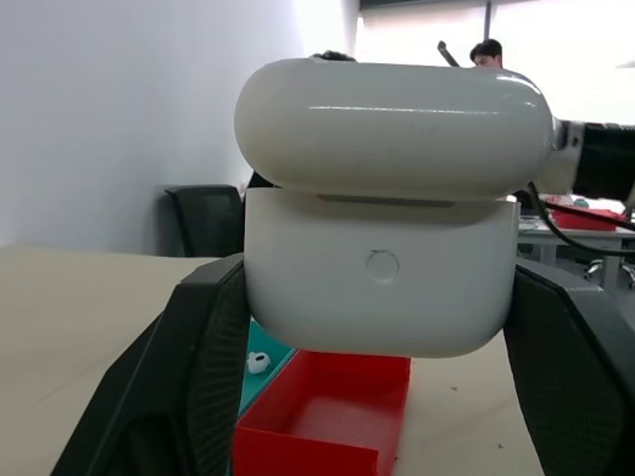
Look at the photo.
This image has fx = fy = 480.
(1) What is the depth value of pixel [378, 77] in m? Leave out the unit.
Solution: 0.075
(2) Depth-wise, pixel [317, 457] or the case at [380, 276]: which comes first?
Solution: case at [380, 276]
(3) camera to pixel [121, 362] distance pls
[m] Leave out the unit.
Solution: 0.068
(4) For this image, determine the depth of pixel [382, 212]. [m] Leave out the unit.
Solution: 0.085
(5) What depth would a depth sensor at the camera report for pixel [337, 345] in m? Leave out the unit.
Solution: 0.090
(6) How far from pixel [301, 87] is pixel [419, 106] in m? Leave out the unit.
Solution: 0.018
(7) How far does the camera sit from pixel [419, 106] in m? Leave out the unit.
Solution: 0.072
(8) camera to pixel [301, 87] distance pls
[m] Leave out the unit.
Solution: 0.075
